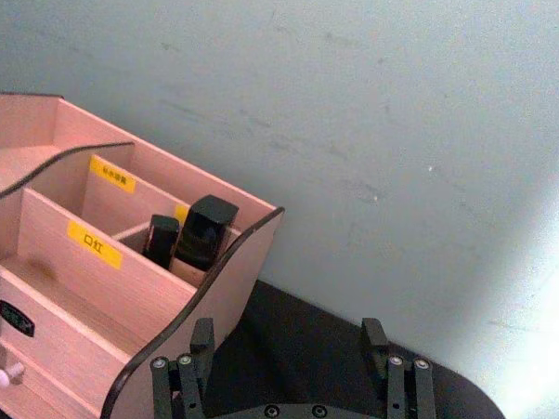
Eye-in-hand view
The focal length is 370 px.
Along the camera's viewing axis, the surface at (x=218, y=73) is 40.2 centimeters out.
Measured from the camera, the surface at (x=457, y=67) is 34.5 centimeters away.
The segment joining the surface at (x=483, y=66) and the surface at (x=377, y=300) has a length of 26.8 centimeters.
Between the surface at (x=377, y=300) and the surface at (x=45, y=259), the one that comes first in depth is the surface at (x=45, y=259).
